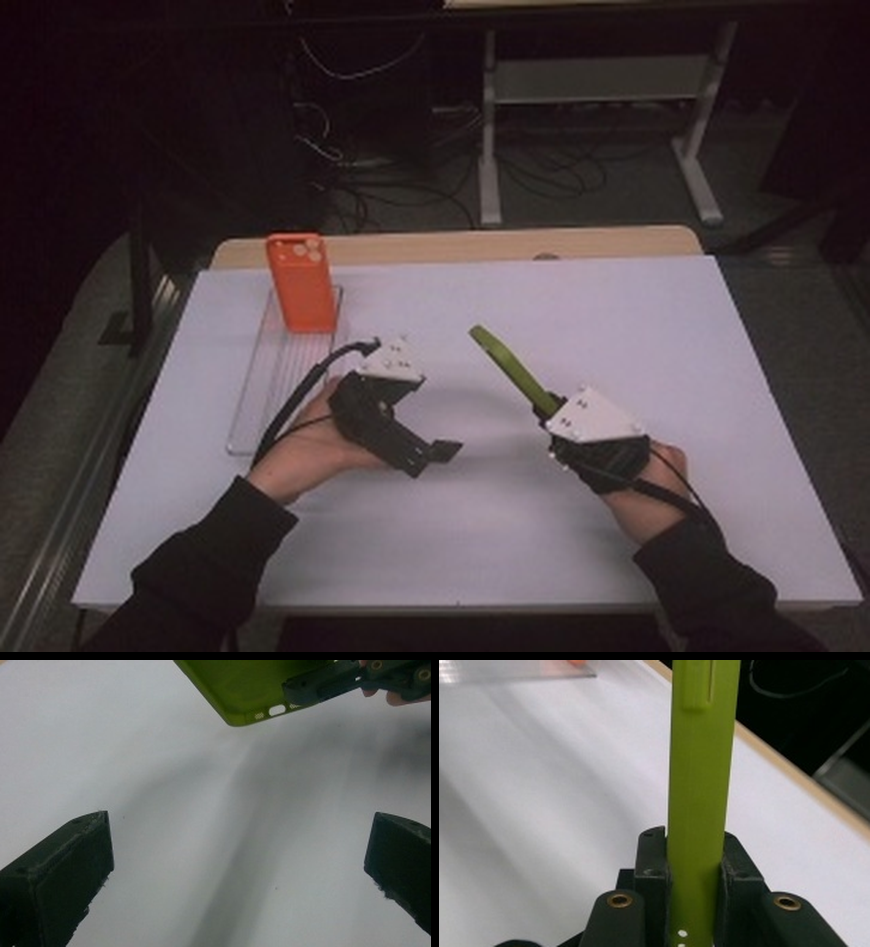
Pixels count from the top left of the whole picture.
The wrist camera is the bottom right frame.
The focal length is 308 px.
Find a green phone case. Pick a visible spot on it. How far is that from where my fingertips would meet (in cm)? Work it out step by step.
Where the fingertips would meet: at (679, 847), depth ≈ 11.2 cm
Green phone case: at (699, 800), depth ≈ 7.5 cm
Ahead = object depth - fingertip depth = 7.5 - 11.2 = -3.7 cm
Right of the fingertips ≈ 0.2 cm
Down from the fingertips ≈ -1.4 cm
Distance = sqrt(ahead^2 + right^2 + down^2) = sqrt((-3.7)^2 + 0.2^2 + (-1.4)^2) = 4.0 cm
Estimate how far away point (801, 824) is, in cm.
32.8
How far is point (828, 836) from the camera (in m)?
0.333
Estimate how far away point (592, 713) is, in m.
0.310
